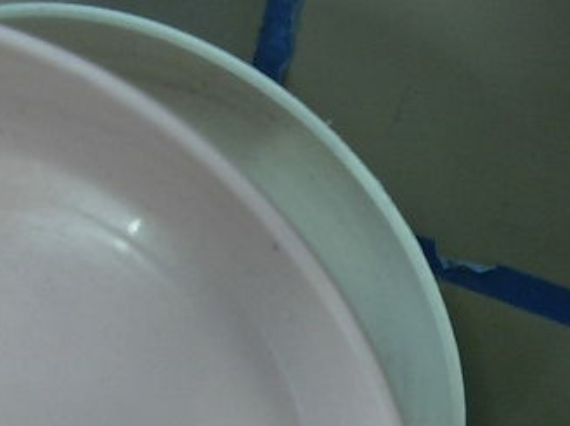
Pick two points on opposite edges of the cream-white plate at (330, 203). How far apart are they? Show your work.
True span: about 12.8 cm
Edge pixels: (87, 5), (465, 406)
Span in pixels = sqrt((465 - 87)^2 + (406 - 5)^2) = 551 px
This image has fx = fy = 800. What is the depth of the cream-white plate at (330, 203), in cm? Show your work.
Depth = focal length * true span / span in pixels = 800 * 12.8 / 551 = 18.6 cm
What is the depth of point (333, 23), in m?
0.197
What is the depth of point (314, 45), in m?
0.200
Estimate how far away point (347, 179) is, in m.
0.184
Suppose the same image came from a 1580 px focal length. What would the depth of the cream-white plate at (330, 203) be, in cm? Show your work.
Depth = focal length * true span / span in pixels = 1580 * 12.8 / 551 = 36.7 cm
